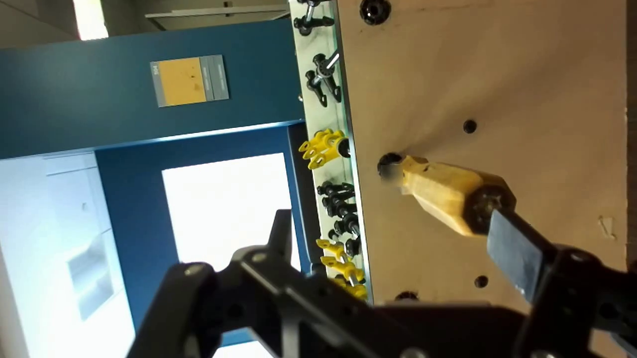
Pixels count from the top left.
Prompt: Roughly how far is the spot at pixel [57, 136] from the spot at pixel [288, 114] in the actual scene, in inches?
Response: Looks like 47.7in.

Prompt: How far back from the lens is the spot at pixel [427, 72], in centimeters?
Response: It's roughly 35.3cm from the lens.

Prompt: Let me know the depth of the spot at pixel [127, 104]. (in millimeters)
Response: The depth is 1897mm.

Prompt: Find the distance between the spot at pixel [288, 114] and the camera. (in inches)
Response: Looks like 77.0in.

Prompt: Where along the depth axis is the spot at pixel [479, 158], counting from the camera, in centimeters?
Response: Estimated at 36.9cm.

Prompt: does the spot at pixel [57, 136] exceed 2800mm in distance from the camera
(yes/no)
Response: No

